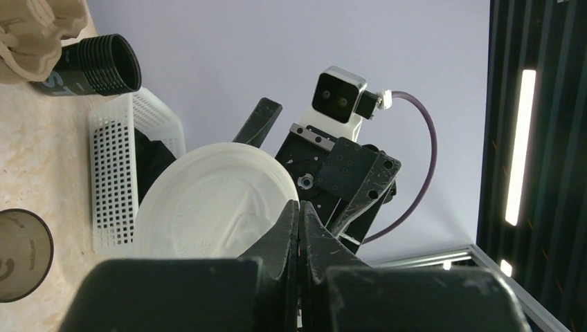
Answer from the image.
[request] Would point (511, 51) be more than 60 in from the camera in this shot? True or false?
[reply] True
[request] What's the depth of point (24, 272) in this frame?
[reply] Roughly 12.6 in
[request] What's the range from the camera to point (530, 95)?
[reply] Roughly 76.0 in
